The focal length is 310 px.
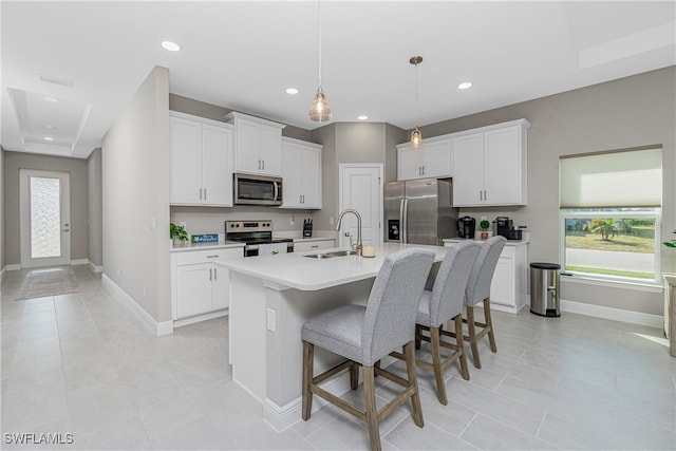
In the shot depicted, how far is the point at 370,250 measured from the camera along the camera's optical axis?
2.41 m

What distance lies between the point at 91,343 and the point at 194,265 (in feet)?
3.68

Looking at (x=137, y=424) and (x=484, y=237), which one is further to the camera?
(x=484, y=237)

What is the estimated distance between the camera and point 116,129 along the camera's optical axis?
15.4ft

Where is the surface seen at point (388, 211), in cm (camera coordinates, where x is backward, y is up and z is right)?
(-491, 22, 79)

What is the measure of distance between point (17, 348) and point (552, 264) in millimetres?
5637

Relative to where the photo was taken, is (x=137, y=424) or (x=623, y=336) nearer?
(x=137, y=424)

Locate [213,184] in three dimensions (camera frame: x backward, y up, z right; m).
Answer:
(-3.93, 0.52, -1.56)

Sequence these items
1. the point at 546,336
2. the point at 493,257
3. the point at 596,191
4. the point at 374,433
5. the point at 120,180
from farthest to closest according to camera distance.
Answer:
the point at 120,180, the point at 596,191, the point at 546,336, the point at 493,257, the point at 374,433

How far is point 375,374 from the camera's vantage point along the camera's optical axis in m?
1.92

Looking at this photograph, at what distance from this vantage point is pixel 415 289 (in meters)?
1.73

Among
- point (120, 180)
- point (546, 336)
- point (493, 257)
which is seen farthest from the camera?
point (120, 180)

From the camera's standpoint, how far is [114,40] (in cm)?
269

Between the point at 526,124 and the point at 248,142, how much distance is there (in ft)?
12.0

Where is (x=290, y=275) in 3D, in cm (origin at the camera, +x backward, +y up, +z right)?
(-167, -27, -25)

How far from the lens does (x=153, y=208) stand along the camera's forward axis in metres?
3.22

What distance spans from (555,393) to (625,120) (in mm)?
3177

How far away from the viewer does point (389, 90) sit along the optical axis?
3.83 metres

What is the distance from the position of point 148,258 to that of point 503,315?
13.6ft

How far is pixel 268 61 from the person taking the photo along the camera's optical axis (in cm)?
311

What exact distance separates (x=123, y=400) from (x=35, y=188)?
741 cm

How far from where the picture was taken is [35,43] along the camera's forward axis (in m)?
2.74
